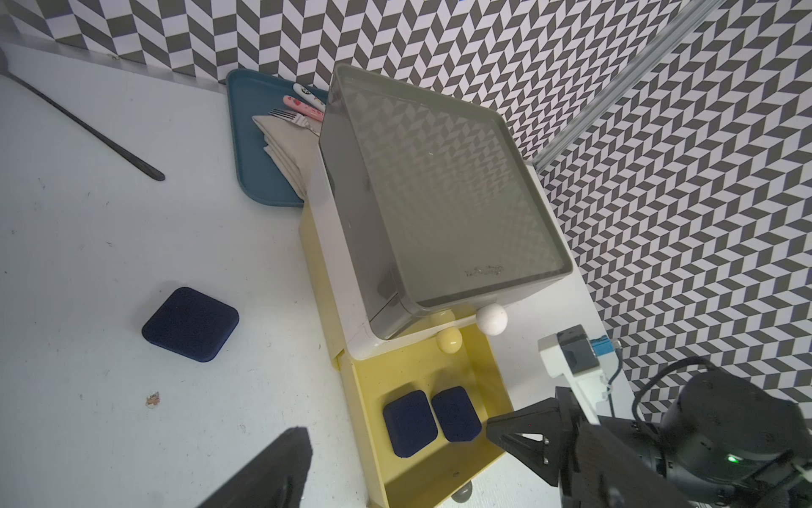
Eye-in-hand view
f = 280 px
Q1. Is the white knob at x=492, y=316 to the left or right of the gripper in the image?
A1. right

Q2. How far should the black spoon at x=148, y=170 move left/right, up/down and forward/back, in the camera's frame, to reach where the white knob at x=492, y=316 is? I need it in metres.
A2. right 0.369; down 0.143; back 0.054

